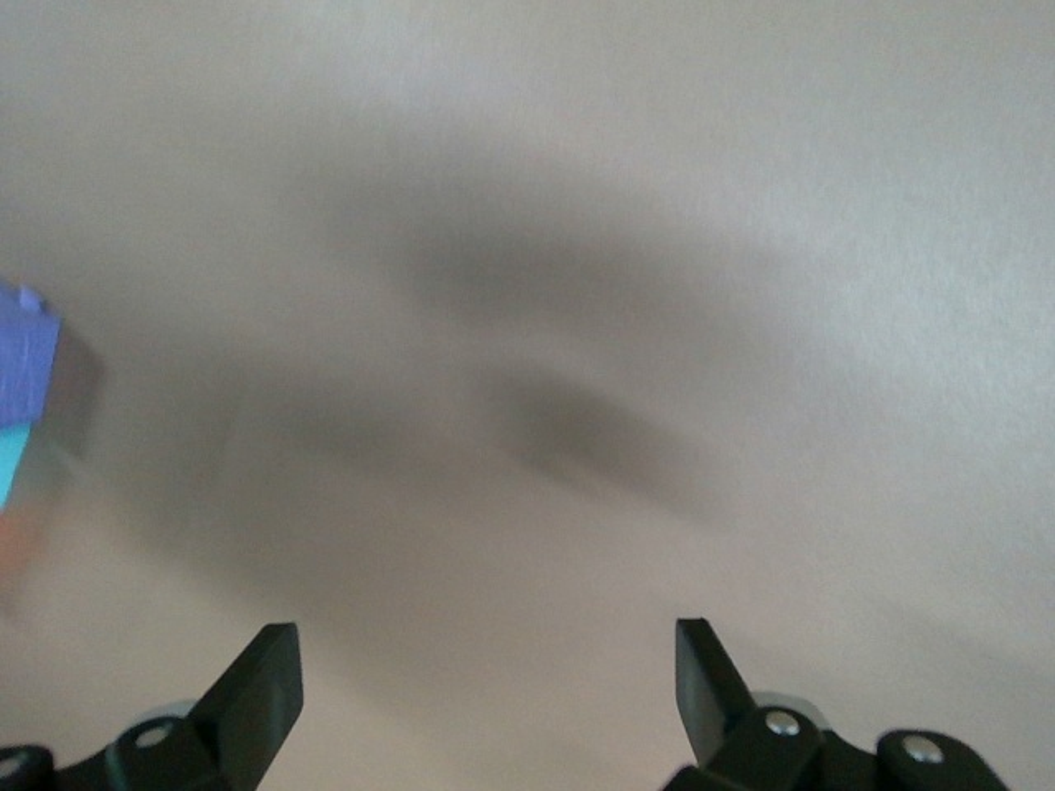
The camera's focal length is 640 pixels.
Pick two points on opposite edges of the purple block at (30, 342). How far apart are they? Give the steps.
Physical size ≈ 7.0 cm
Edges: (30, 290), (30, 421)
Apparent size = 421 − 290 = 131 px
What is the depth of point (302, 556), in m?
0.31
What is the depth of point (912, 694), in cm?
23.7
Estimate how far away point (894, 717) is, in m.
0.24
